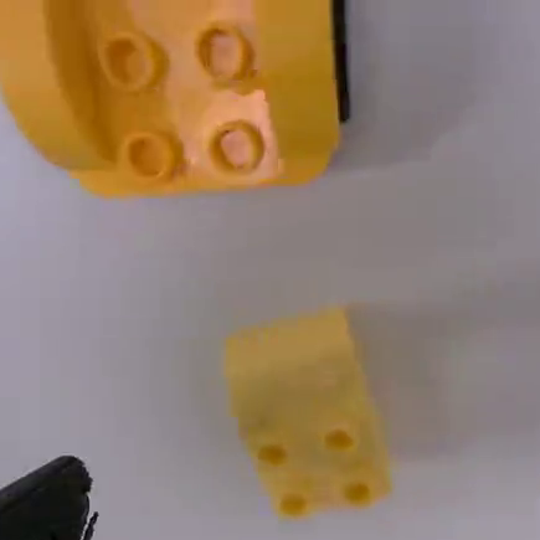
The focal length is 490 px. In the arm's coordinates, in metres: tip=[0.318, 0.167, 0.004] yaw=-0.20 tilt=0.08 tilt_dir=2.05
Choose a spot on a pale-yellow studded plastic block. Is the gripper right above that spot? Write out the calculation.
Pale-yellow studded plastic block: at (302, 406)
Where the gripper would land: (327, 419)
Gap right in the picture ≈ -0.006 m
Gap up in the picture ≈ 0.004 m
Picture right, in the arm's axes = (cos(yaw), sin(yaw)) = (cos(-0.20), sin(-0.20)) = (0.980, -0.199)
Picture up, in the arm's axes = (-sin(yaw), cos(yaw)) = (0.199, 0.980)
Move = gap right * picture right + gap up * picture up = -0.006 * (0.980, -0.199) + 0.004 * (0.199, 0.980) = (-0.005, 0.005) m
Target = tip + move = (0.318, 0.167) + (-0.005, 0.005) = (0.313, 0.172) m
Length of the move = sqrt((-0.005)^2 + 0.005^2) = 0.007 m
Lined up (within 0.02 m)? 0.007 < 0.02, so yes
